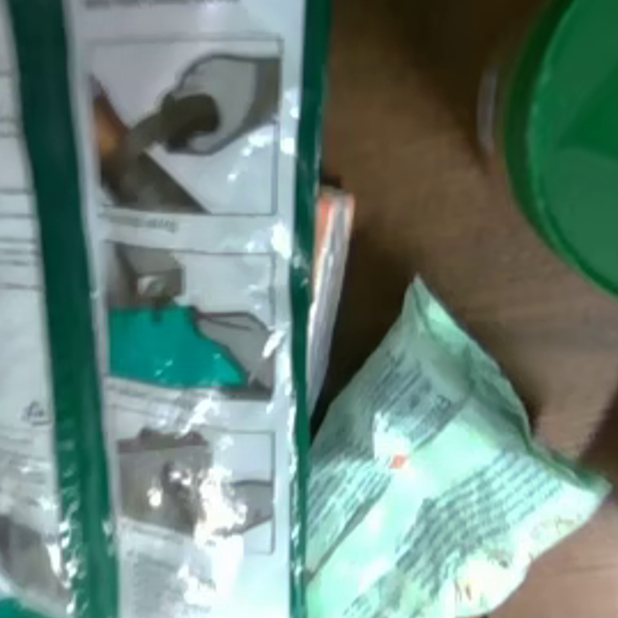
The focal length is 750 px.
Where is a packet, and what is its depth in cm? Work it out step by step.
Pixel: (444, 497)
Opposite edges: (327, 421), (509, 594)
Apparent size = √((509 - 327)² + (594 - 421)²) = 251 px
True size ≈ 7.3 cm
Depth = focal length × true size / apparent size = 750 × 7.3 / 251 = 21.8 cm
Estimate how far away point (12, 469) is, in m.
0.250
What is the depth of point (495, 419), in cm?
18.4
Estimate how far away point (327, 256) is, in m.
0.190
